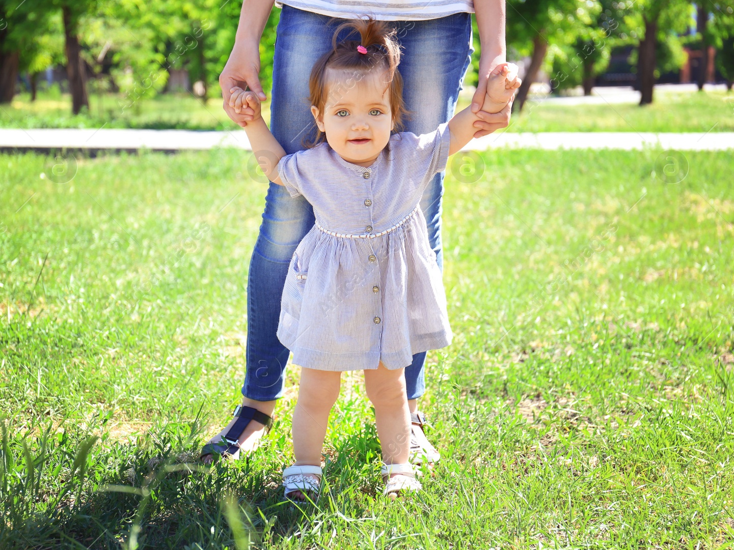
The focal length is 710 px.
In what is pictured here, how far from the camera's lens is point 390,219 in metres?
1.78

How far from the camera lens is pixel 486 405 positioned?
2.35m

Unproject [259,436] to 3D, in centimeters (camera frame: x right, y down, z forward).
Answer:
(-32, 48, 209)

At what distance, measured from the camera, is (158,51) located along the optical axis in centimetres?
2097

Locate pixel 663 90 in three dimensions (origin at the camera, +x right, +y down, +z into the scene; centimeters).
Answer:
(1258, -781, 2985)

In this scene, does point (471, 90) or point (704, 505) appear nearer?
point (704, 505)

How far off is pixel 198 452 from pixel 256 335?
0.38 m

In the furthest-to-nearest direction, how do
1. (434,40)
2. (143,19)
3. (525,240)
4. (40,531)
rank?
(143,19) > (525,240) > (434,40) > (40,531)

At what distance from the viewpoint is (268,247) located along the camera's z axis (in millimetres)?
2046

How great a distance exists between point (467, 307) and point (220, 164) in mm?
4643

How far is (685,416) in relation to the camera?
218 centimetres

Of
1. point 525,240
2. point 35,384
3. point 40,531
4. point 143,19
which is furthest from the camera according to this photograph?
point 143,19

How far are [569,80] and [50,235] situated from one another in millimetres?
27618

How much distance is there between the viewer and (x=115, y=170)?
686 cm

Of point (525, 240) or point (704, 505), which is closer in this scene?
point (704, 505)

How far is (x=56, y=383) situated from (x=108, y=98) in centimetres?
2323

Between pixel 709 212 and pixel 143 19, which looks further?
pixel 143 19

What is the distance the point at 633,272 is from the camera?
3894 millimetres

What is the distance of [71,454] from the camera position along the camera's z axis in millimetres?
1833

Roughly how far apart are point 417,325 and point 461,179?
214 inches

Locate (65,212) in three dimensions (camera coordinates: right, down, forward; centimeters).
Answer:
(-212, -44, 496)

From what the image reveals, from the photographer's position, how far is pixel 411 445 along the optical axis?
2042 mm

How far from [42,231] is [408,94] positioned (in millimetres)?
3139
